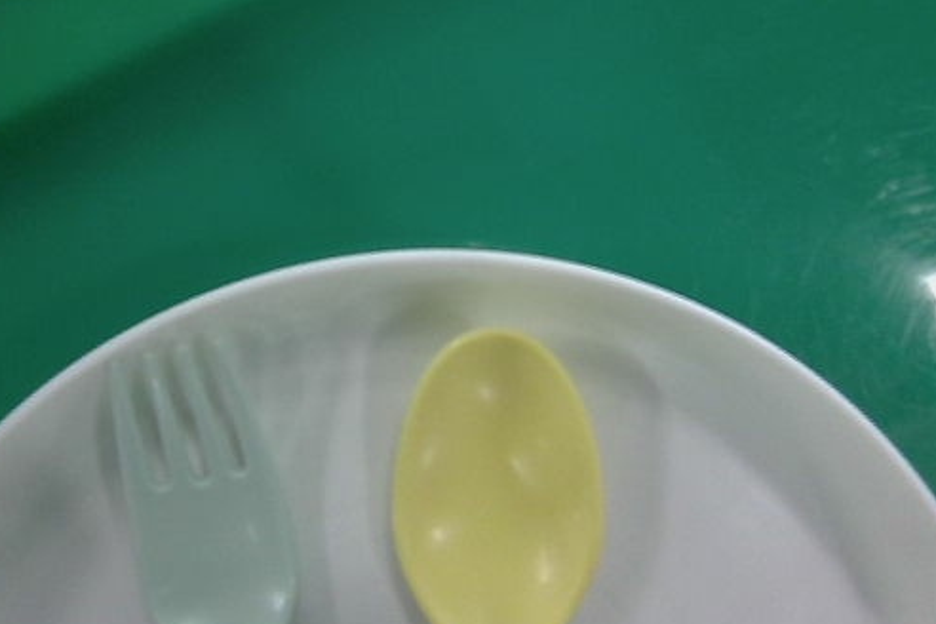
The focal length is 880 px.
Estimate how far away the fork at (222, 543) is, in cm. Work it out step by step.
Physical span ≈ 2.7 cm
Endpoints: (135, 558), (289, 532)
Apparent span = √((289 − 135)² + (558 − 532)²) = 156 px
Depth = focal length × physical span ÷ apparent span = 880 × 2.7 ÷ 156 = 15.2 cm
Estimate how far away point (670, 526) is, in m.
0.152
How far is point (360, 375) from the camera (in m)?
0.155
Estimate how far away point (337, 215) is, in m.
0.160
